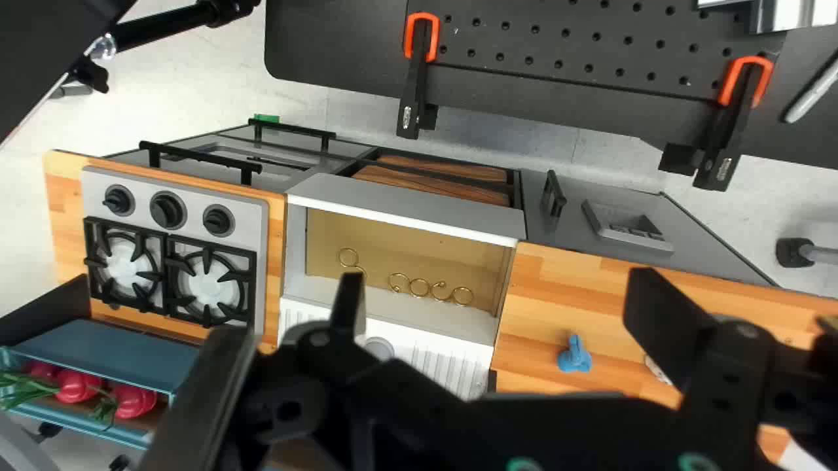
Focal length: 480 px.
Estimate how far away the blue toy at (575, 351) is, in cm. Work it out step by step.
True span ≈ 5.1 cm
Opposite edges: (575, 334), (575, 371)
Span in pixels = 371 - 334 = 37 px
Distance = focal length × true span / span in pixels = 480 × 5.1 / 37 = 66.2 cm
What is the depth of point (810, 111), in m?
0.418
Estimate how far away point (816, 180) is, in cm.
104.2
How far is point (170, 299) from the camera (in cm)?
76.7
